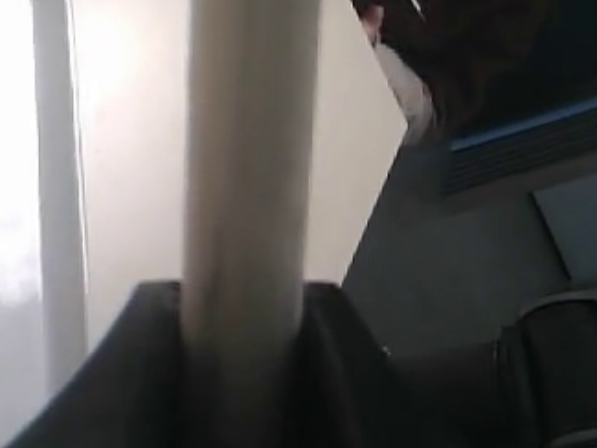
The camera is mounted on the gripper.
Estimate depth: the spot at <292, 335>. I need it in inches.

Around 3.7 inches

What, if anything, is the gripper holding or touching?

The gripper appears to be holding a long, pale, cylindrical object between its dark fingers.

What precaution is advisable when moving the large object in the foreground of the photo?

Move it slowly, avoiding nearby items

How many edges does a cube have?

Twelve edges

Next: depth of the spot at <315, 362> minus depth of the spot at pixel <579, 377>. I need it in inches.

Around -15.8 inches

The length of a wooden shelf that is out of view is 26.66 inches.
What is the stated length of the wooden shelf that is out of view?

The stated length of the wooden shelf is 26.66 inches.

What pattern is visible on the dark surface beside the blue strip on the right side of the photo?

Parallel lines or ridges

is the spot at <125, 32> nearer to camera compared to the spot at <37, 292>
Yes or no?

No

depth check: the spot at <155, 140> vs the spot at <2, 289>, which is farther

The spot at <155, 140>

